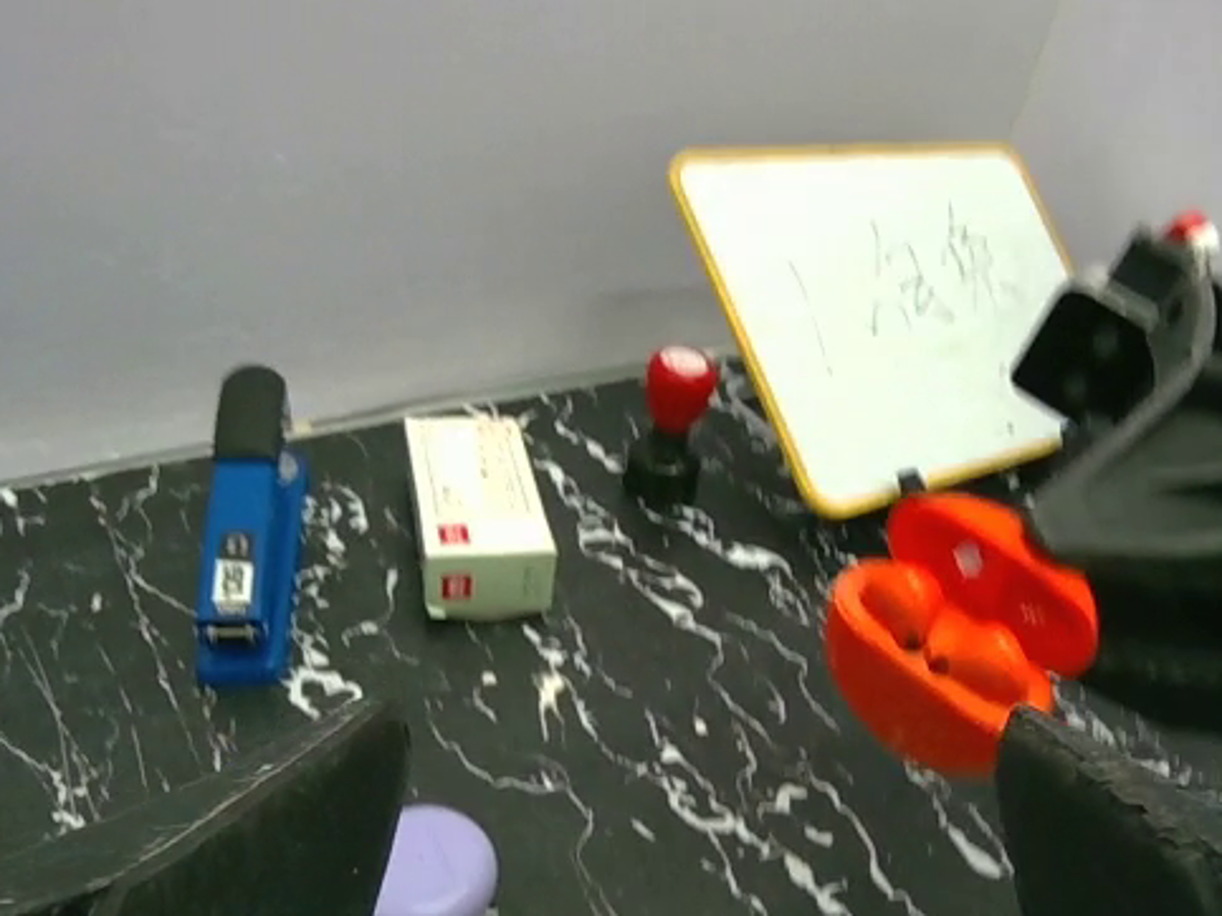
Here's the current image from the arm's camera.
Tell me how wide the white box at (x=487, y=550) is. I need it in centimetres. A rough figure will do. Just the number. 5
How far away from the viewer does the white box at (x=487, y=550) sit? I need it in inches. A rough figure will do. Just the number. 16
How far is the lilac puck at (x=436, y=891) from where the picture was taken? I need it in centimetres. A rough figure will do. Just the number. 32
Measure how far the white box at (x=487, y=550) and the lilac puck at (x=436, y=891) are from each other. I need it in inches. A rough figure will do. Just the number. 6
